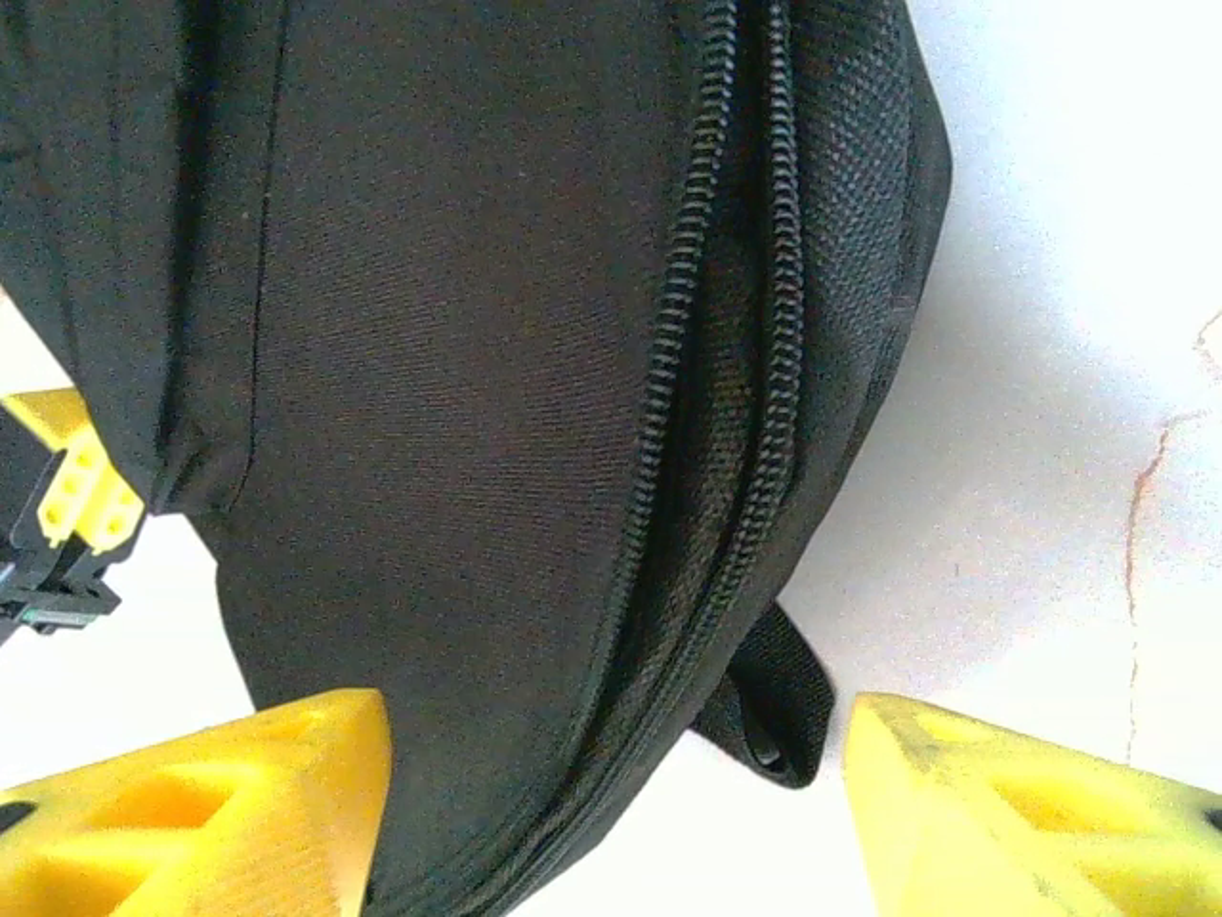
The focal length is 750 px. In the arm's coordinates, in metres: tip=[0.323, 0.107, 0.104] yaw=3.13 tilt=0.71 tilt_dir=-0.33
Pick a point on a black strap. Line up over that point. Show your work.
Black strap: pixel (766, 715)
Going straight down, the gripper lands at: (686, 677)
Error right in the image ~ -0.023 m (measured in the arm's xy plane; from this camera angle, the point appears right of the landing spot)
Error up in the image ~ -0.053 m
Image right, in the arm's axes = (cos(yaw), sin(yaw)) = (cos(3.13), sin(3.13)) = (-1.000, 0.012)
Image up, in the arm's axes = (-sin(yaw), cos(yaw)) = (-0.012, -1.000)
Move = error right * image right + error up * image up = -0.023 * (-1.000, 0.012) + (-0.053) * (-0.012, -1.000) = (0.024, 0.053) m
Goal = tip + move = (0.323, 0.107) + (0.024, 0.053) = (0.347, 0.160) m
Length of the move = sqrt(0.024**2 + 0.053**2) = 0.058 m
Lined up to begin with (within 0.02 m)? 0.058 >= 0.02, so no
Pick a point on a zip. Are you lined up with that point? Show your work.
Zip: pixel (770, 449)
Going straight down, the gripper lands at: (686, 677)
Error right in the image ~ 0.010 m
Error up in the image ~ 0.034 m
Image right, in the arm's axes = (cos(yaw), sin(yaw)) = (cos(3.13), sin(3.13)) = (-1.000, 0.012)
Image up, in the arm's axes = (-sin(yaw), cos(yaw)) = (-0.012, -1.000)
Move = error right * image right + error up * image up = 0.010 * (-1.000, 0.012) + 0.034 * (-0.012, -1.000) = (-0.010, -0.034) m
Goal = tip + move = (0.323, 0.107) + (-0.010, -0.034) = (0.313, 0.073) m
Length of the move = sqrt((-0.010)**2 + (-0.034)**2) = 0.035 m
Lined up (within 0.02 m)? 0.035 >= 0.02, so no
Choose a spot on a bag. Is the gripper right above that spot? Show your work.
Bag: pixel (493, 316)
Going straight down, the gripper lands at: (686, 677)
Error right in the image ~ -0.057 m
Error up in the image ~ 0.046 m
Image right, in the arm's axes = (cos(yaw), sin(yaw)) = (cos(3.13), sin(3.13)) = (-1.000, 0.012)
Image up, in the arm's axes = (-sin(yaw), cos(yaw)) = (-0.012, -1.000)
Move = error right * image right + error up * image up = -0.057 * (-1.000, 0.012) + 0.046 * (-0.012, -1.000) = (0.056, -0.047) m
Goal = tip + move = (0.323, 0.107) + (0.056, -0.047) = (0.379, 0.060) m
Length of the move = sqrt(0.056**2 + (-0.047)**2) = 0.073 m
Lined up (within 0.02 m)? 0.073 >= 0.02, so no
